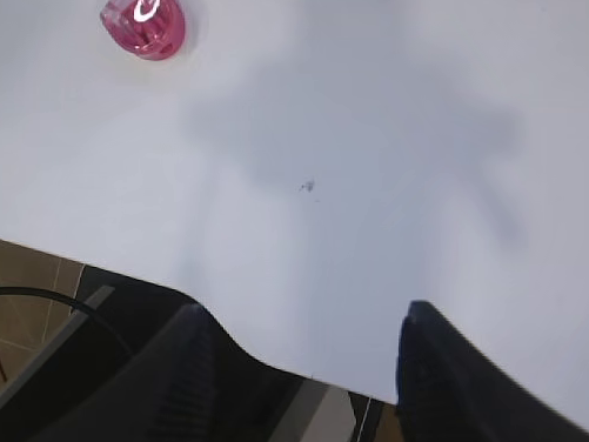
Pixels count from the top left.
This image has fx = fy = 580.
Check whether the distance from the camera to the surface at (497, 255) is below 10 centimeters. No.
Check whether the distance from the camera to the surface at (496, 349) is below 40 centimeters. Yes.
Check whether the distance from the camera to the surface at (235, 415) is below 130 centimeters. Yes.
